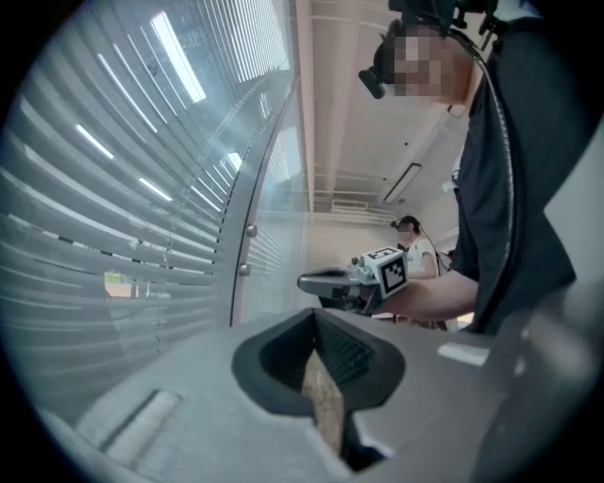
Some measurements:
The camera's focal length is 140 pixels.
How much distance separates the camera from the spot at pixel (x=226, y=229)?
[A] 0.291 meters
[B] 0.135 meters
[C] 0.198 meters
A
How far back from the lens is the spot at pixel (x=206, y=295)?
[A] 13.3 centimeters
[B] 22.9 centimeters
B
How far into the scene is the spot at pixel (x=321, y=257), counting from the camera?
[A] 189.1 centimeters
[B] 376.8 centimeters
B
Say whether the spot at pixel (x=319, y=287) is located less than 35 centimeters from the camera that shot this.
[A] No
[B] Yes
B
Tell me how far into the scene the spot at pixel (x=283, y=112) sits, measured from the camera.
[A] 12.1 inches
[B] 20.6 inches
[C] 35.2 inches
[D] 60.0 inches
B
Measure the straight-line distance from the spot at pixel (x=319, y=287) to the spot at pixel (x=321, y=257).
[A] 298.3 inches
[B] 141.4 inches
B
